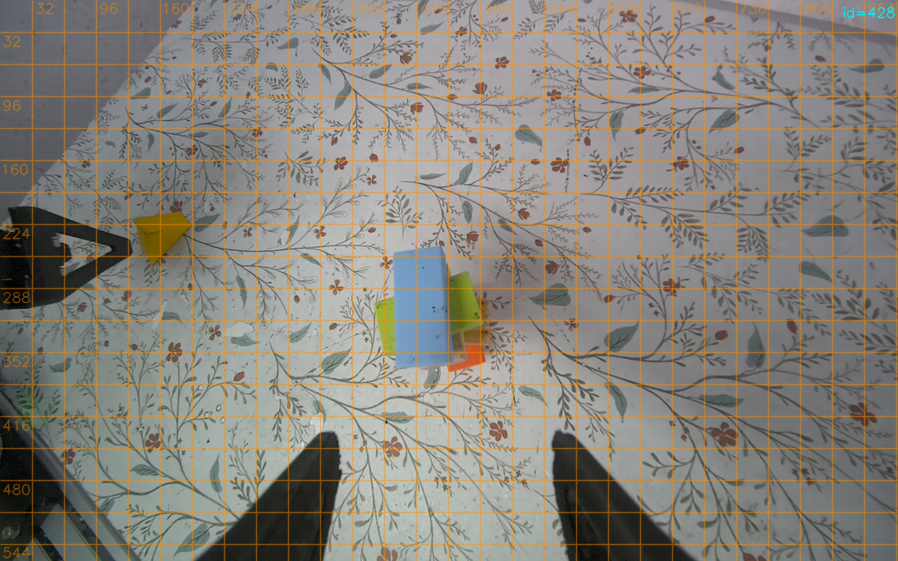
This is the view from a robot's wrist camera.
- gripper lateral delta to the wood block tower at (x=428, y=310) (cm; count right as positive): -0.8
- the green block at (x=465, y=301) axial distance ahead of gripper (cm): 9.4
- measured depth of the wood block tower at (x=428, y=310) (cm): 16.8
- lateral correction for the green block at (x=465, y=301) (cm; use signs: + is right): 1.3
